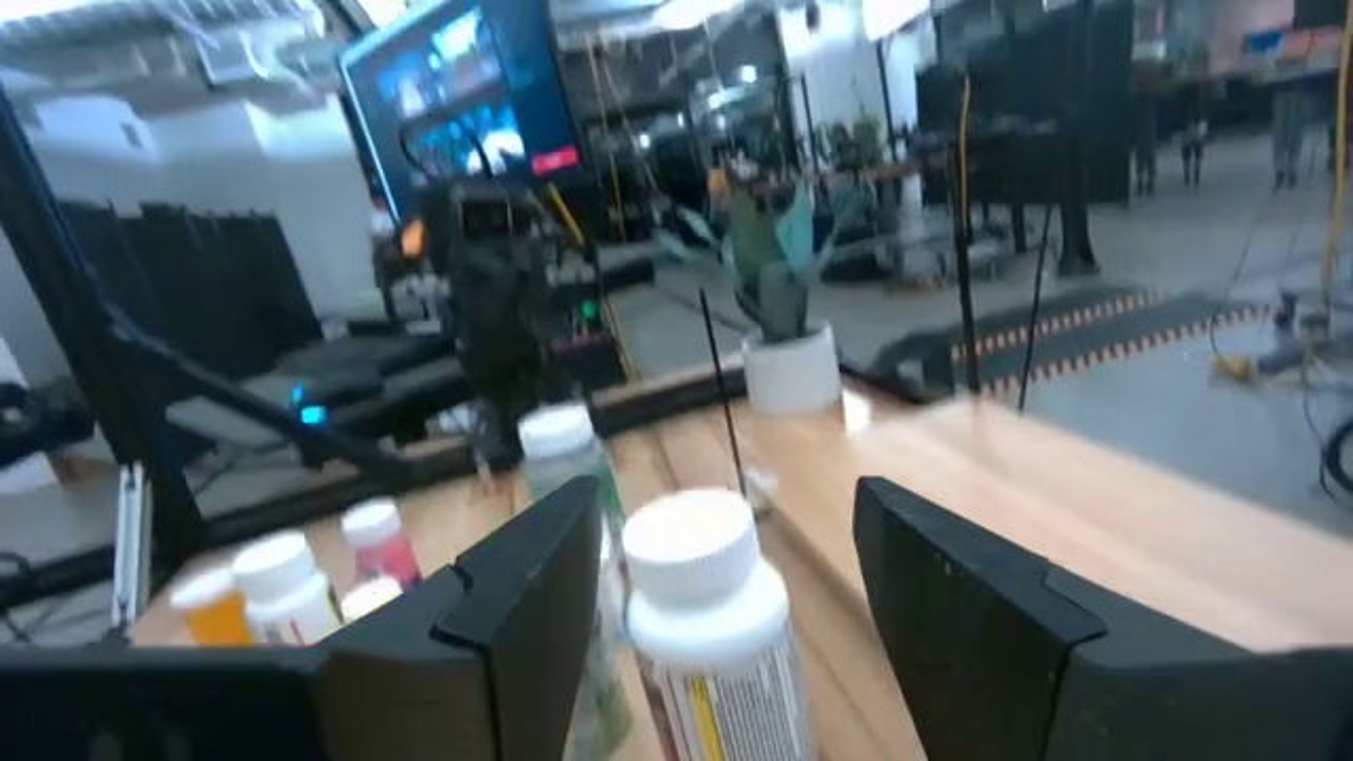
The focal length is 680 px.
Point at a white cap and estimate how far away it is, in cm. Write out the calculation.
Position in the image: (688, 537)
Endpoints: (626, 562), (753, 530)
Size in the image = √((753 − 626)² + (562 − 530)²) = 131 px
True size ≈ 4.8 cm
Distance = focal length × true size ÷ size in the image = 680 × 4.8 ÷ 131 = 24.9 cm
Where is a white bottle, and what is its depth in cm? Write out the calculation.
Position in the image: (707, 616)
Endpoints: (635, 646), (789, 617)
Size in the image = √((789 − 635)² + (646 − 617)²) = 157 px
True size ≈ 5.9 cm
Distance = focal length × true size ÷ size in the image = 680 × 5.9 ÷ 157 = 25.6 cm
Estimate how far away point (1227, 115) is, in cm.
419.9
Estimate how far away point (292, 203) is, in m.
4.399
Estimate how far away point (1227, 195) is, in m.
4.546
